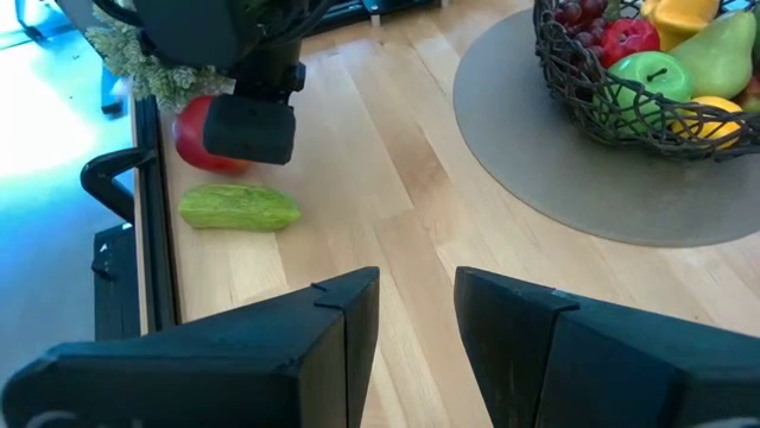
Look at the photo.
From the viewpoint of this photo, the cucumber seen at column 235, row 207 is 37 centimetres away.
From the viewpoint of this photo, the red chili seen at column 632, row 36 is 39 centimetres away.
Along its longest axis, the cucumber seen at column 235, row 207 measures 12 centimetres.
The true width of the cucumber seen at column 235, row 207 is 4 centimetres.
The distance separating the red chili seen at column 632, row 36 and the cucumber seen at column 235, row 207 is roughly 44 centimetres.
